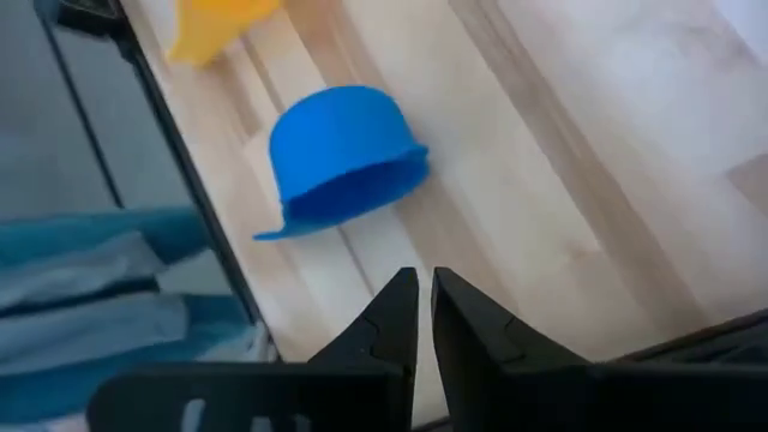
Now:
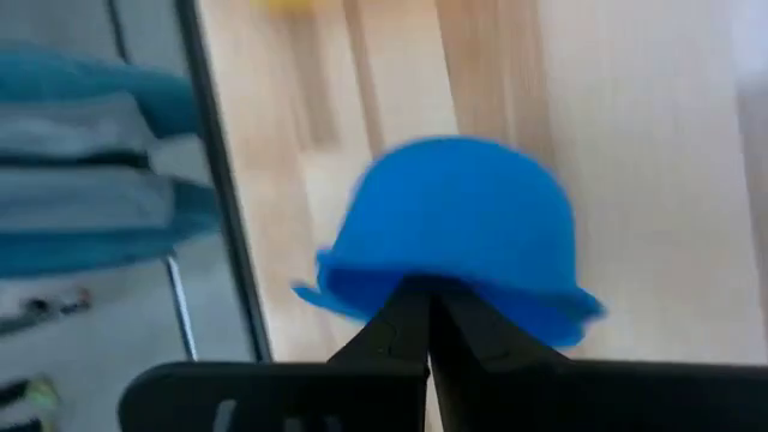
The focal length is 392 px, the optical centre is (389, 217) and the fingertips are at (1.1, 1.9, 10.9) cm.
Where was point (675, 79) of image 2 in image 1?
out of view
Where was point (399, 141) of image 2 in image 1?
[292, 103]
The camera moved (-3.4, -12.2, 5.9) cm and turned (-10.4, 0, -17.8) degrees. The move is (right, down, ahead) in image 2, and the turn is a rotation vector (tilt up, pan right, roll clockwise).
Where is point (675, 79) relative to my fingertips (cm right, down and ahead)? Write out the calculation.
Same point in image 1: out of view, so can't triangulate
Estimated depth: about 12.9 cm
Right of the camera = (x - centre x) * depth / focal length = (675 - 389) * 12.9 / 392 = 9.4 cm
Down from the camera = (y - centre y) * depth / focal length = (79 - 217) * 12.9 / 392 = -4.5 cm
Offset = (right, down, depth) - fingertips = (9.4, -4.5, 12.9) - (1.1, 1.9, 10.9) = (8.3, -6.4, 2.0) cm
Between the fingers? no
